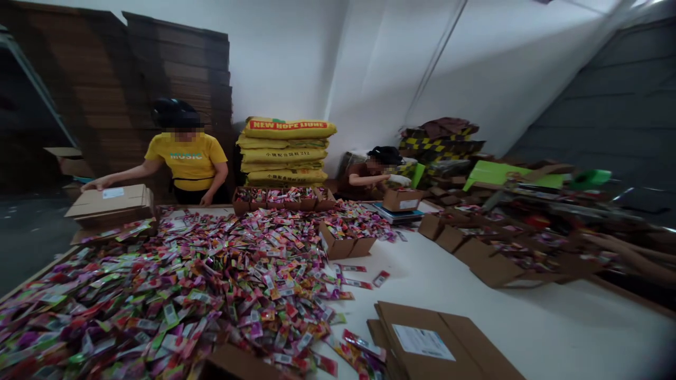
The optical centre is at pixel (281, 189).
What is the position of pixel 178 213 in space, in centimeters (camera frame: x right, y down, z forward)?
(-72.6, 22.4, 116.2)

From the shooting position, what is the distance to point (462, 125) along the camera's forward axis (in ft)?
7.852

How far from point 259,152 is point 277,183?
21.12 inches

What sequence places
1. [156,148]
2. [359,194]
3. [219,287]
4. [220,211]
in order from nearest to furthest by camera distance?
[219,287], [156,148], [220,211], [359,194]

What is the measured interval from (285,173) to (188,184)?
96.6cm

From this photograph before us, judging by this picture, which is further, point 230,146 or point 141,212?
point 230,146

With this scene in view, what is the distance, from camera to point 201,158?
1.018 m

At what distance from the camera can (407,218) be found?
118.2cm

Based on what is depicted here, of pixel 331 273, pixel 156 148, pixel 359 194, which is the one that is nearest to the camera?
pixel 331 273

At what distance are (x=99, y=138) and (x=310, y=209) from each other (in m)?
1.882

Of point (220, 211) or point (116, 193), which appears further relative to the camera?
point (220, 211)

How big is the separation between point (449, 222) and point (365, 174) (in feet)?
2.121

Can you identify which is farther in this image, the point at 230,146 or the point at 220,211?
the point at 230,146

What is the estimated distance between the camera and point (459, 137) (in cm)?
259.5

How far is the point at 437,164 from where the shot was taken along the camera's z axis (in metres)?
2.841

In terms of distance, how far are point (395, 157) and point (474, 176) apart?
3022 millimetres

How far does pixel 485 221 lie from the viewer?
3.516ft

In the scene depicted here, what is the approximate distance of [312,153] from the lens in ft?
5.646

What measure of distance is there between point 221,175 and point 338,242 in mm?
886

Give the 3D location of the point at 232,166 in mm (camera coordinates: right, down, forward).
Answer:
(-612, -388, 2066)

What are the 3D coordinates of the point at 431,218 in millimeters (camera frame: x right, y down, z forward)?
(989, 250, 1088)

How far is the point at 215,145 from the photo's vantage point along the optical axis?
1040mm

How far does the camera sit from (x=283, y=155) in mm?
1675
